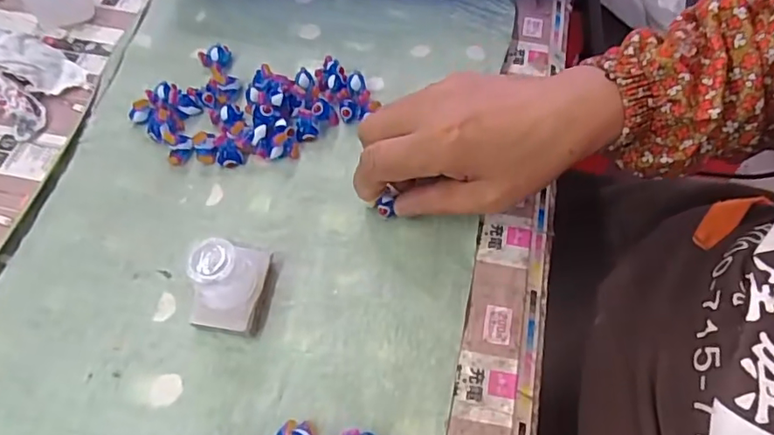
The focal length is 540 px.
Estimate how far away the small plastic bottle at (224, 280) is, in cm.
30.7
